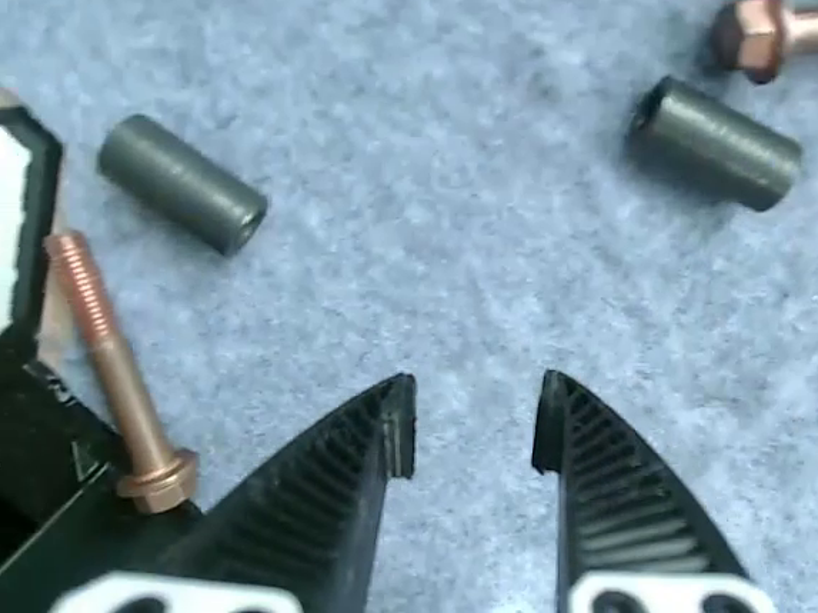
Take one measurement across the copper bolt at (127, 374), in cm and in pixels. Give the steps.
True size ≈ 6.7 cm
Endpoints: (92, 254), (167, 509)
Size in pixels = √((167 - 92)² + (509 - 254)²) = 266 px
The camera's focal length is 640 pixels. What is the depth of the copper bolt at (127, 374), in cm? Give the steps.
Depth = focal length · true size / size in pixels = 640 · 6.7 / 266 = 16.1 cm
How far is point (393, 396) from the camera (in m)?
0.11
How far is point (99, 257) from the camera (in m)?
0.16
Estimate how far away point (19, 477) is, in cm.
17.6
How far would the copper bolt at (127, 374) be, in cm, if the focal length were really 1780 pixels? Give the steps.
Depth = focal length · true size / size in pixels = 1780 · 6.7 / 266 = 44.8 cm
